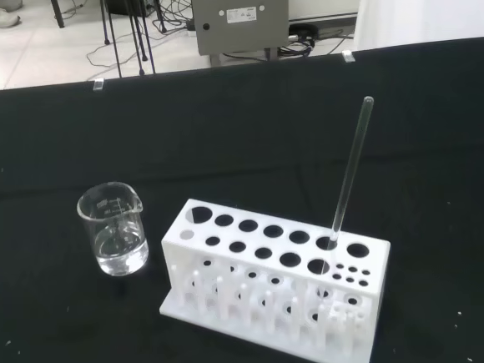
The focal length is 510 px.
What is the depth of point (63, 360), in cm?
54.8
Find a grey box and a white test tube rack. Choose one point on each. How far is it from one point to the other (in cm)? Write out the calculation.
Grey box: at (239, 13), depth ≈ 235.6 cm
White test tube rack: at (276, 285), depth ≈ 51.3 cm
Difference across the image ≈ 84.8 cm
Depth difference = 235.6 − 51.3 = 184.3 cm
Distance = √(difference across the image² + depth difference²) = √(84.8² + 184.3²) = 202.9 cm
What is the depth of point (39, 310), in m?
0.600
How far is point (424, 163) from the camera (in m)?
0.746
